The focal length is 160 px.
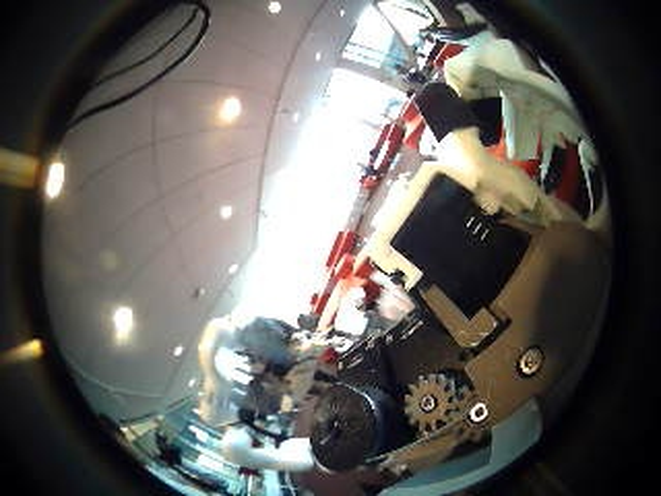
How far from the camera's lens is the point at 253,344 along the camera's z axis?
0.266 m

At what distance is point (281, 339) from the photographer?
0.268 m

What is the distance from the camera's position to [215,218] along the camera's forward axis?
2.135m

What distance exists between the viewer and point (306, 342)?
27.0 centimetres

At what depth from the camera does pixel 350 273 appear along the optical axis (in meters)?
2.817

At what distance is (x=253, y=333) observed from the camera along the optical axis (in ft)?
0.927

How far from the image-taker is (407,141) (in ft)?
8.872

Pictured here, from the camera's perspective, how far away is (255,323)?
29.9 centimetres
